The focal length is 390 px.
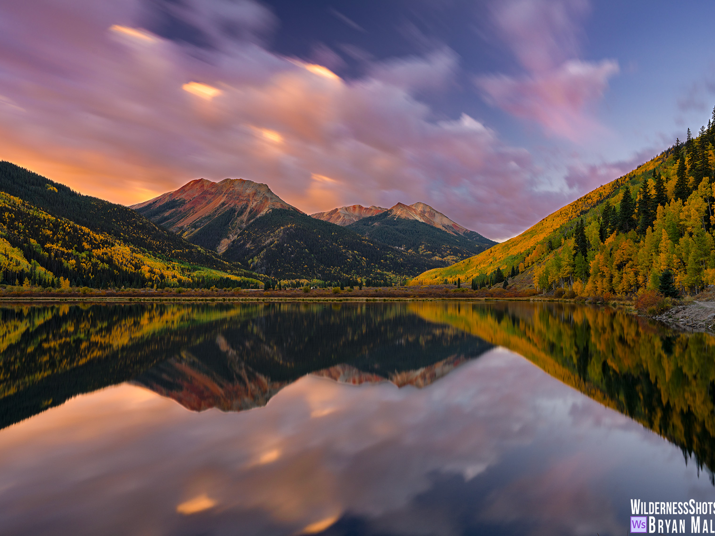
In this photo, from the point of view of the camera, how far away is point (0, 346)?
104ft

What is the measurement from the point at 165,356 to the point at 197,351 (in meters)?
2.82

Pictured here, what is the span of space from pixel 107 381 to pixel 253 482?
55.2 ft

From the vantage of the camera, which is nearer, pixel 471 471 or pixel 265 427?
pixel 471 471

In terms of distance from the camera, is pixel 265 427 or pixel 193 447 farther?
pixel 265 427

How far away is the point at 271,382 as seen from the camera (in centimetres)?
2273

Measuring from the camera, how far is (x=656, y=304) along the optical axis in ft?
200

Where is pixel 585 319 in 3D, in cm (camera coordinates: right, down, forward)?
(3413, 778, 5978)

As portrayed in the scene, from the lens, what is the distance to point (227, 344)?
36.4 meters

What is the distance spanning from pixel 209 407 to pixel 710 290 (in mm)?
77118

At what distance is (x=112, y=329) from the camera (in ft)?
149

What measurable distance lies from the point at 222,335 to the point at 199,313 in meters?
36.5

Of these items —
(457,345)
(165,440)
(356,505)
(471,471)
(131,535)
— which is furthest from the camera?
(457,345)

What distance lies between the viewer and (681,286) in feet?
249

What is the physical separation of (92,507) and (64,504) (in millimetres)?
795

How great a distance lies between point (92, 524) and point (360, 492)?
231 inches

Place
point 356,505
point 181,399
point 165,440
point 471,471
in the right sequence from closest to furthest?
1. point 356,505
2. point 471,471
3. point 165,440
4. point 181,399

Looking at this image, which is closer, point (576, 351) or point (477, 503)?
point (477, 503)

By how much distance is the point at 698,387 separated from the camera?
19.3 meters

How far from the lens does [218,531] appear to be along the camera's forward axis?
7715 mm

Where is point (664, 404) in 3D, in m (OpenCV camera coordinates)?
(13.14, 5.88, 17.19)

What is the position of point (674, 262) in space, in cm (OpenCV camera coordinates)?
(5668, -93, 7193)

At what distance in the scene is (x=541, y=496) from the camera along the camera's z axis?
31.9 feet
